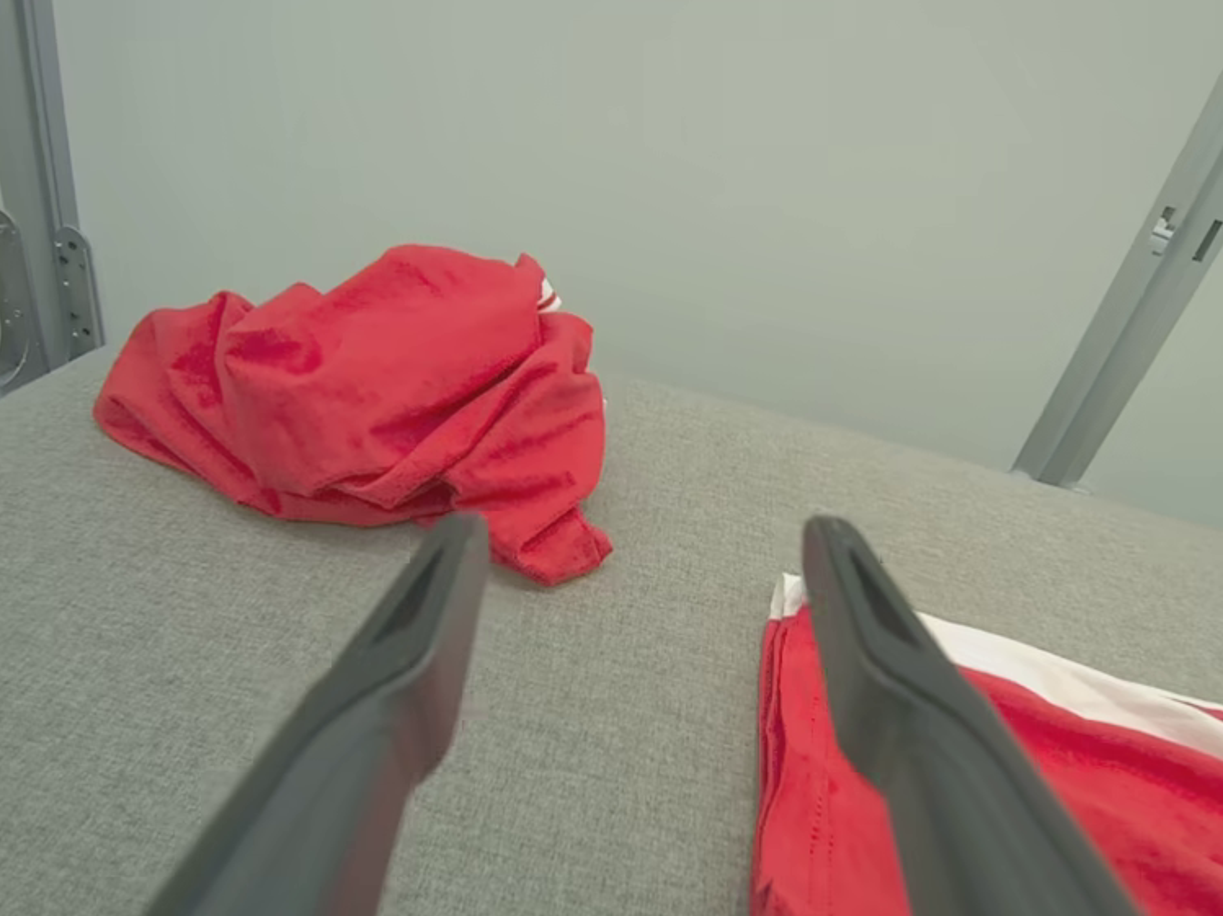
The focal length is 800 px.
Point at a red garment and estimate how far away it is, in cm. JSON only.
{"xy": [376, 404], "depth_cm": 26.6}
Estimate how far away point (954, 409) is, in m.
0.748
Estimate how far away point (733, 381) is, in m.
0.763
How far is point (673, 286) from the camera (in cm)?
72.4
